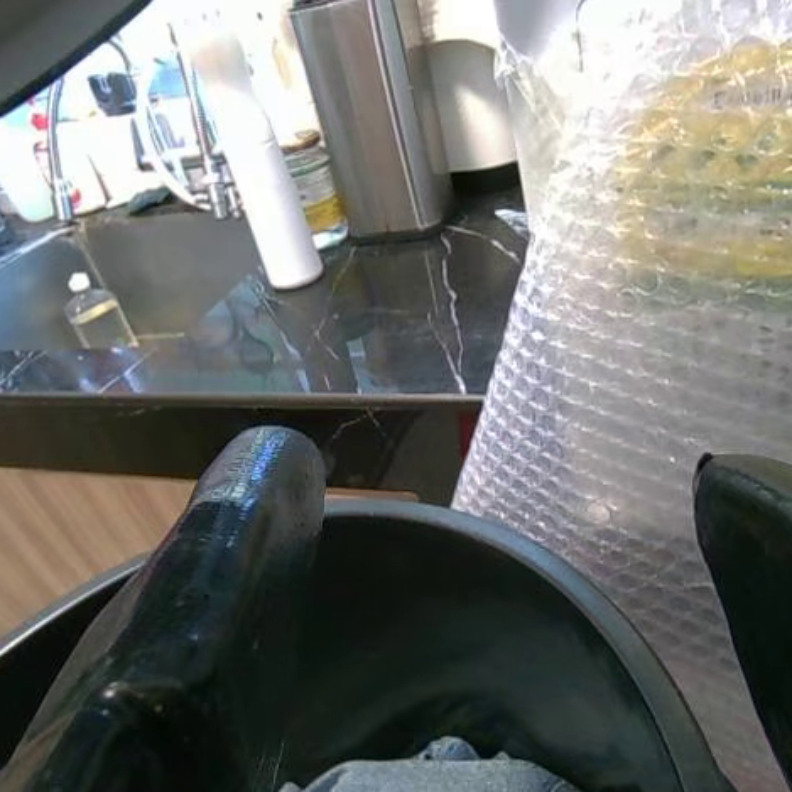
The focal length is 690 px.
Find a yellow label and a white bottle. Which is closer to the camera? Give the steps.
Yellow label: at (772, 164), depth ≈ 16.6 cm
White bottle: at (93, 311), depth ≈ 78.6 cm
Depths: 16.6 < 78.6
Answer: yellow label
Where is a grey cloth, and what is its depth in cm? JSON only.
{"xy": [446, 777], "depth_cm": 32.0}
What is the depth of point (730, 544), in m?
0.090
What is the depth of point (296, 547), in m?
0.082
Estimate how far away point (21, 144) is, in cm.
101.5
